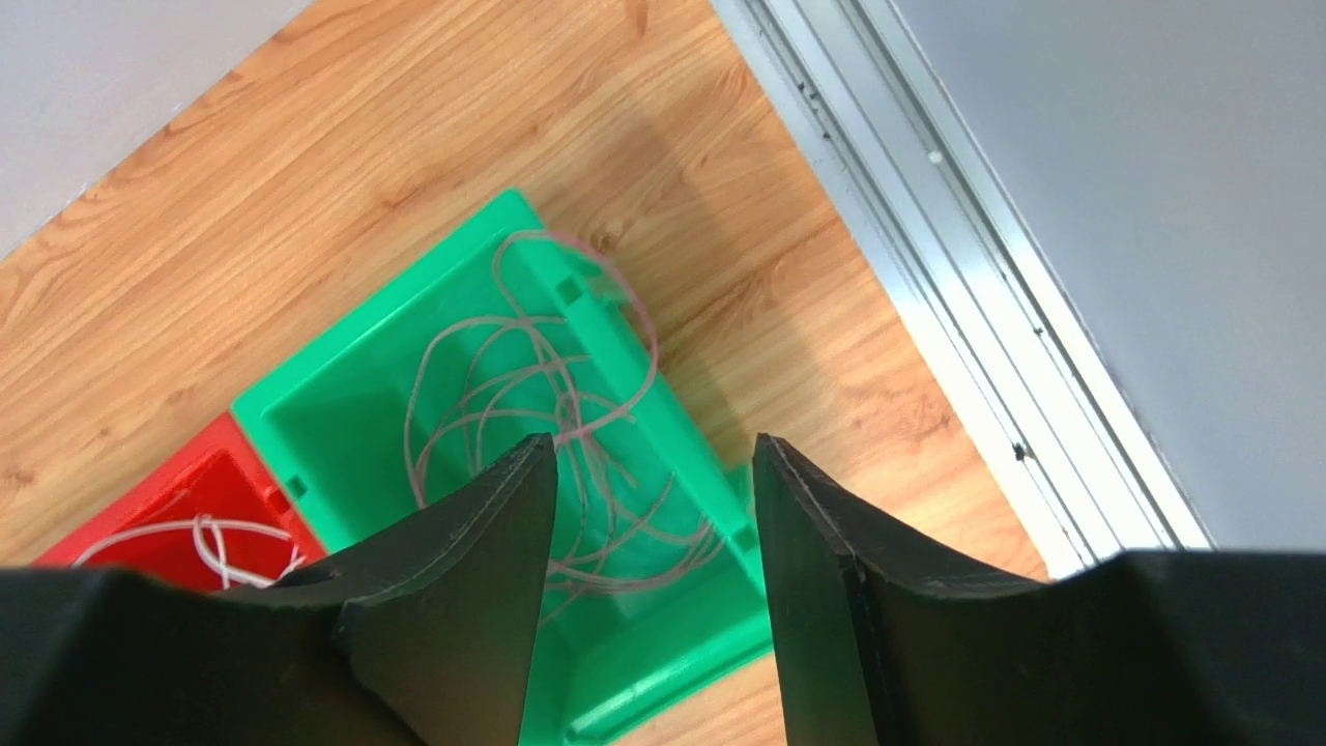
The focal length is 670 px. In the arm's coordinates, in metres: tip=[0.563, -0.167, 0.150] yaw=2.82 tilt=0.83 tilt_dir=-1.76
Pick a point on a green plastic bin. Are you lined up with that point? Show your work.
Green plastic bin: at (633, 649)
Going straight down, the gripper lands at: (677, 419)
Gap right in the picture ≈ -0.025 m
Gap up in the picture ≈ -0.101 m
Picture right, in the arm's axes = (cos(yaw), sin(yaw)) = (cos(2.82), sin(2.82)) = (-0.949, 0.316)
Picture up, in the arm's axes = (-sin(yaw), cos(yaw)) = (-0.316, -0.949)
Move = gap right × picture right + gap up × picture up = -0.025 × (-0.949, 0.316) + (-0.101) × (-0.316, -0.949) = (0.056, 0.088) m
Goal = tip + move = (0.563, -0.167) + (0.056, 0.088) = (0.619, -0.079) m
Distance to move = √(0.056² + 0.088²) = 0.104 m
Lined up (within 0.02 m)? 0.104 ≥ 0.02, so no
